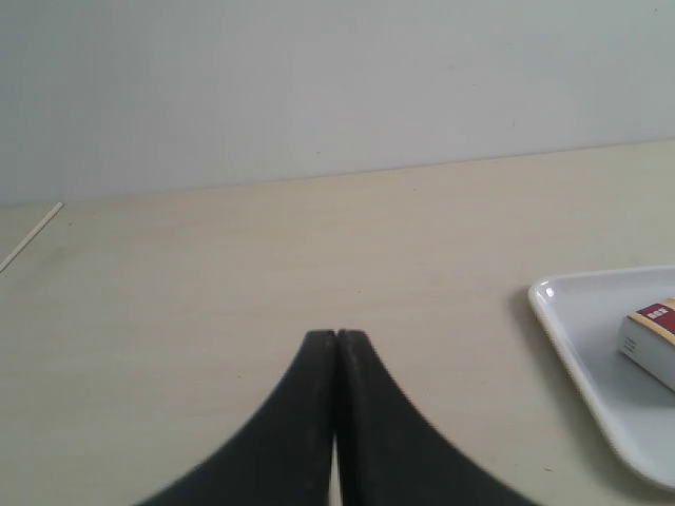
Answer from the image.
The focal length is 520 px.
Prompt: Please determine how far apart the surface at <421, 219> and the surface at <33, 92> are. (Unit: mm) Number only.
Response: 484

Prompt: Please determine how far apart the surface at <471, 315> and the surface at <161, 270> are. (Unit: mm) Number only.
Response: 316

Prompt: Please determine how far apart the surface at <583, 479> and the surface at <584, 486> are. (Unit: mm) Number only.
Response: 4

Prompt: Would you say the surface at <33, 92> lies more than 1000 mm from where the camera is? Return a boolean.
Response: False

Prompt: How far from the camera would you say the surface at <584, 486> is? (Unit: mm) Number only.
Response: 290

